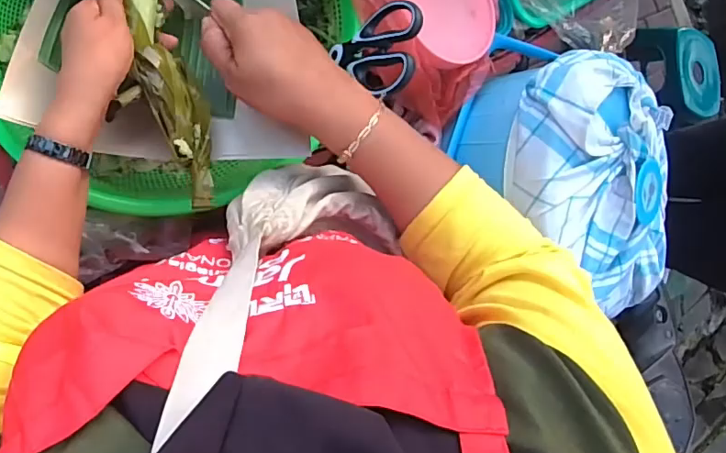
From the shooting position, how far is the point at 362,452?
19.2 cm

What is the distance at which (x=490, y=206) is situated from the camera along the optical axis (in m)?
0.418

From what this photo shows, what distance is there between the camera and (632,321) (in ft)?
2.507

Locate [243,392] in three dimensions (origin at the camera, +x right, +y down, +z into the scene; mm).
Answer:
(-41, 62, 199)

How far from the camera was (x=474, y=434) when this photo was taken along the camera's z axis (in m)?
0.214

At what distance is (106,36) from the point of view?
363 millimetres

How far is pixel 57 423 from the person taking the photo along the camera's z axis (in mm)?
203

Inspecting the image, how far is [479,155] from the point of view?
577mm

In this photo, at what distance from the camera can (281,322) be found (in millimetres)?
273

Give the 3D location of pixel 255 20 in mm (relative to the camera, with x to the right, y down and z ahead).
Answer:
(-74, -152, 392)

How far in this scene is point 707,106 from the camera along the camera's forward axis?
53.26 inches

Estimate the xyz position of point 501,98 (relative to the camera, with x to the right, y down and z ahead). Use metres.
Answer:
(0.149, -0.127, 0.565)
